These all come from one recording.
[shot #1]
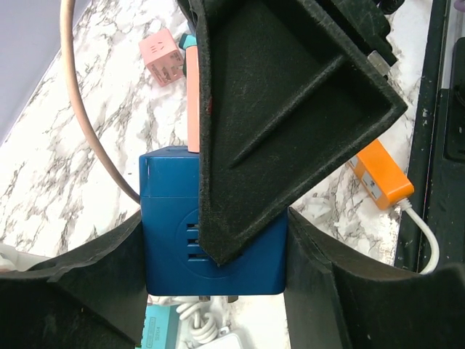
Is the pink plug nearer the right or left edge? Left
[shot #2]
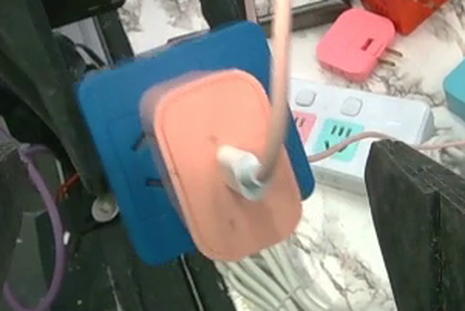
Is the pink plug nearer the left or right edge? Right
